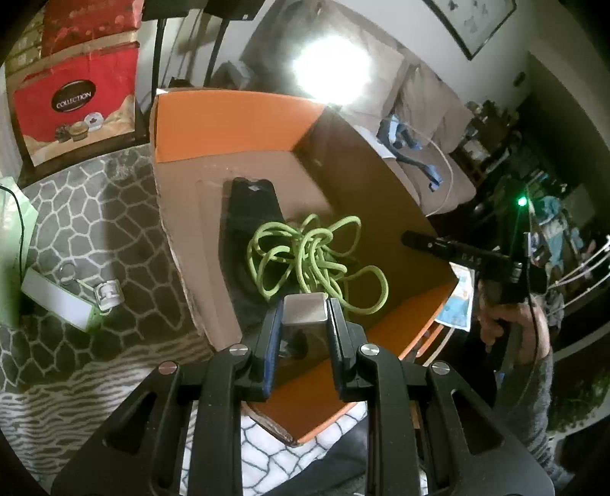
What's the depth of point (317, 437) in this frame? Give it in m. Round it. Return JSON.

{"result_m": 0.17}

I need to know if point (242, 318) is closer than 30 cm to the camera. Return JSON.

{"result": true}

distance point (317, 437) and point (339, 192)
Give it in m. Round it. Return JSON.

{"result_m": 0.31}

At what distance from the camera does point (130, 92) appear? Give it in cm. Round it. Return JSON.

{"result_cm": 35}

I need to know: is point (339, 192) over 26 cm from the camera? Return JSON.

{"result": true}

